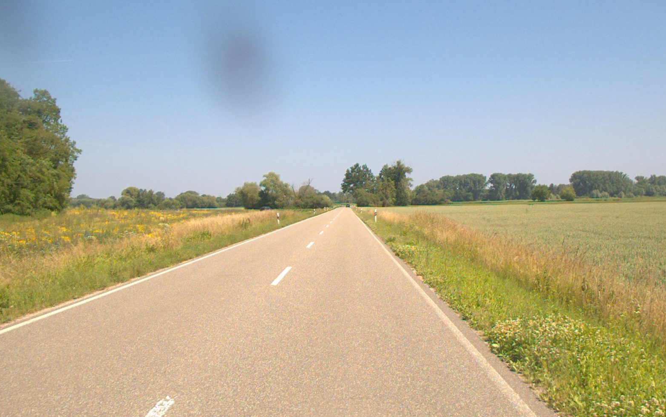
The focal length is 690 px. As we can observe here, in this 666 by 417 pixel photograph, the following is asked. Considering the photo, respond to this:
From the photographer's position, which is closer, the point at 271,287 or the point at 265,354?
the point at 265,354

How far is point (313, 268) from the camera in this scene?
1688 cm

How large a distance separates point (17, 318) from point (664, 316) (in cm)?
851

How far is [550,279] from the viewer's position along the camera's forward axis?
12007 mm

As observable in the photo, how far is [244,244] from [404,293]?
634 inches

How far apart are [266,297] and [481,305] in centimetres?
358

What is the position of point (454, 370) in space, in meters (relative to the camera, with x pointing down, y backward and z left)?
(1.45, -6.42, -1.15)

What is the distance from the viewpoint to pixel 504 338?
745cm

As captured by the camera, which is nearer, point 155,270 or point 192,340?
point 192,340

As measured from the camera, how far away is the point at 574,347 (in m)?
6.39

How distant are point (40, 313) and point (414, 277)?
753 centimetres

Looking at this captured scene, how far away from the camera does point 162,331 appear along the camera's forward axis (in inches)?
338

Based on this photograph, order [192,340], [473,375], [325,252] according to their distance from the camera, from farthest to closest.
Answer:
[325,252] > [192,340] > [473,375]

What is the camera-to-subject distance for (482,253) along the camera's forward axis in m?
18.2

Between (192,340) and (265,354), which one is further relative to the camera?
(192,340)

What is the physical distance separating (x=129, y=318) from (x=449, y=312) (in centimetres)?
449

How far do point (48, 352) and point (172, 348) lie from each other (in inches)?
49.4

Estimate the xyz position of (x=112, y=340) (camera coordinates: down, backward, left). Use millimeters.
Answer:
(1448, -8069, 2545)

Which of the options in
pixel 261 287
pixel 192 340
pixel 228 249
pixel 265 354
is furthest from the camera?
pixel 228 249

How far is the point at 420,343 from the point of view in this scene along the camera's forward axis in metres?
7.72

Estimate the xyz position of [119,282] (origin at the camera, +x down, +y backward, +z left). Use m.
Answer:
(1.43, -14.12, 4.31)

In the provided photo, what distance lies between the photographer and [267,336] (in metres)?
8.16

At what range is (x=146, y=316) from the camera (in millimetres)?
9693
